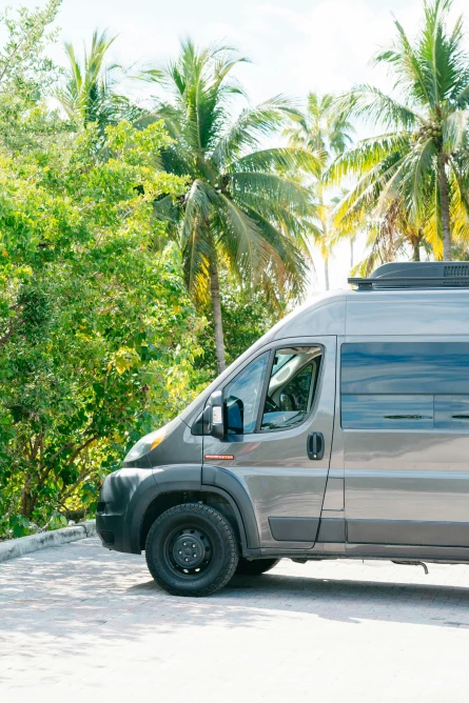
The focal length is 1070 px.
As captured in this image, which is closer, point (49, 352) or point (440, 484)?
point (440, 484)

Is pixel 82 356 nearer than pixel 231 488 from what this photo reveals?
No

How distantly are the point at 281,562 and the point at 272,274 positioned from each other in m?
20.4

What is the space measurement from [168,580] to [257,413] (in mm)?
1502

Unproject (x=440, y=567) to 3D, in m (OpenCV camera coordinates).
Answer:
(1.98, 2.09, 10.39)

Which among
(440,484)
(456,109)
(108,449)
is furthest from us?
(456,109)

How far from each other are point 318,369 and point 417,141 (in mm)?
21918

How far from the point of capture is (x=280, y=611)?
25.9 ft

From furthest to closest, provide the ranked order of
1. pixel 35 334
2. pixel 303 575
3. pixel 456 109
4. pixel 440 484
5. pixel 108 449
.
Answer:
1. pixel 456 109
2. pixel 108 449
3. pixel 35 334
4. pixel 303 575
5. pixel 440 484

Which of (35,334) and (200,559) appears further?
(35,334)

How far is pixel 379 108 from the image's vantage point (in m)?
29.2

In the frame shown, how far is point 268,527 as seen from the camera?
27.5ft

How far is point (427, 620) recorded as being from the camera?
301 inches

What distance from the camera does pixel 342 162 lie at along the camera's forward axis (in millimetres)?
30606

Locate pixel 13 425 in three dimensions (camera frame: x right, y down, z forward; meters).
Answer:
(-2.61, 0.88, 12.68)

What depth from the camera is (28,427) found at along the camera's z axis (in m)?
13.2

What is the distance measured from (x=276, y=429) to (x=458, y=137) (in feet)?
63.2

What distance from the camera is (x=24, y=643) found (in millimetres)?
6729

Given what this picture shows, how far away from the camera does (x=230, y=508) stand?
8574 millimetres

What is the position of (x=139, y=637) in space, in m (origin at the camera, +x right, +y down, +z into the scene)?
(-0.61, 1.84, 6.93)

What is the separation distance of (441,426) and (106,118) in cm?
2413

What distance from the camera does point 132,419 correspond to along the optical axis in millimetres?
14182

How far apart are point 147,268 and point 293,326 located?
5.29 metres
